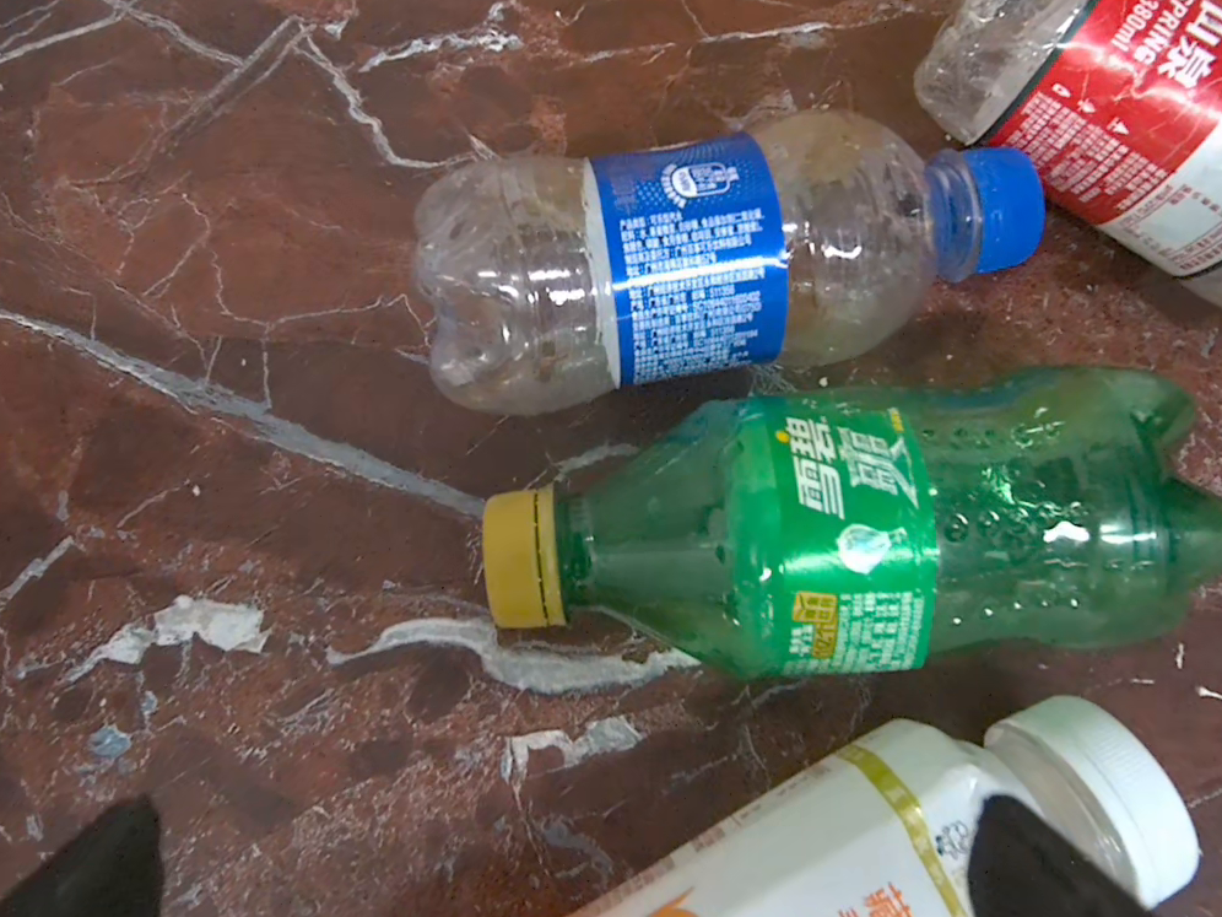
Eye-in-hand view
For the white cap @ (1069, 729) to end up at the green bottle, does it shift right or left?
Options: right | left
left
To be placed on the green bottle, does the white cap @ (1069, 729) have to go down or up in the frame?
Options: down | up
up
